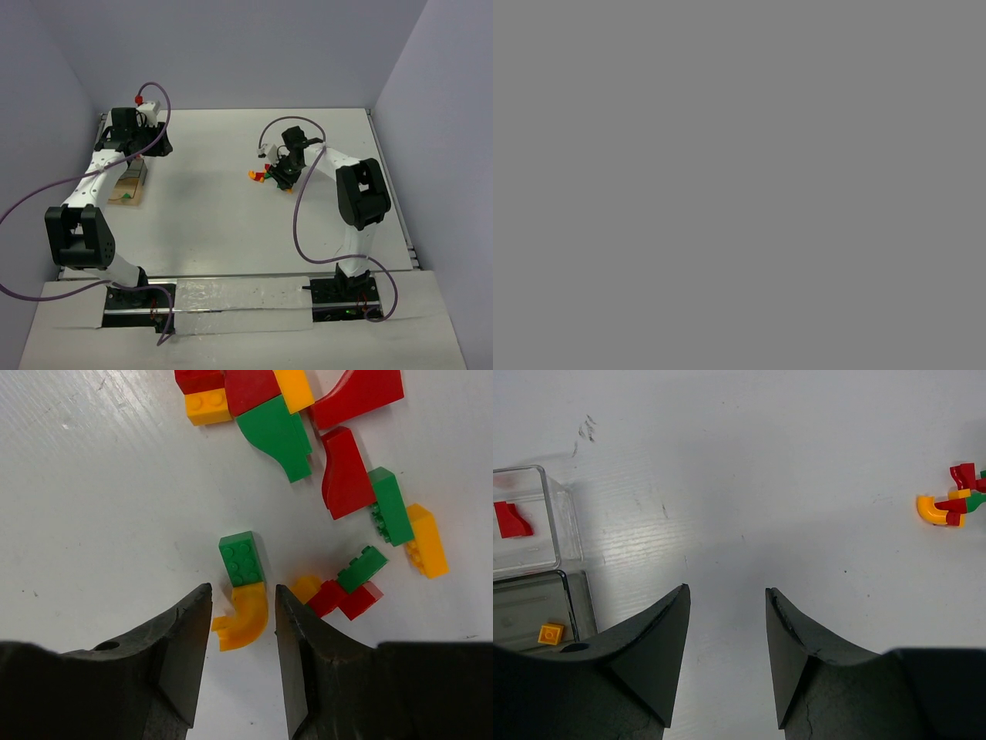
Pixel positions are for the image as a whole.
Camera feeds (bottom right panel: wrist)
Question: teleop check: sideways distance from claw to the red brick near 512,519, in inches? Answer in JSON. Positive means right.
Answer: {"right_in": -7.7}

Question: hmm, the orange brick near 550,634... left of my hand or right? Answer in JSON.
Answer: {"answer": "left"}

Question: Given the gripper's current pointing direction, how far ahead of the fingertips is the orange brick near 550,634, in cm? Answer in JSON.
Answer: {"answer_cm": 3.7}

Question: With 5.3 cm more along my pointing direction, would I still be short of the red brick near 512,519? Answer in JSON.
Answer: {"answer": true}

